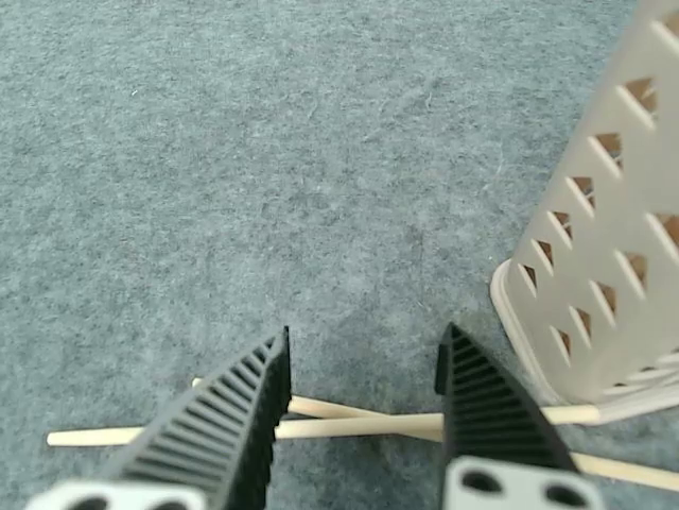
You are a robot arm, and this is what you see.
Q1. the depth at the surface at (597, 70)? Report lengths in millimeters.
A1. 246 mm.

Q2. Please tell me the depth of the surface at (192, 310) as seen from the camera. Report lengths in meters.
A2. 0.187 m.

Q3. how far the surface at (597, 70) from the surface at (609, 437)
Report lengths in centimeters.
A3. 18.1 cm.

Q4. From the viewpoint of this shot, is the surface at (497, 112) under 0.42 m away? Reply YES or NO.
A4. YES.

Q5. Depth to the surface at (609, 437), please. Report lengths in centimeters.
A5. 16.0 cm.

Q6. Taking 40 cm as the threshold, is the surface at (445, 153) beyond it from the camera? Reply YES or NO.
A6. NO.

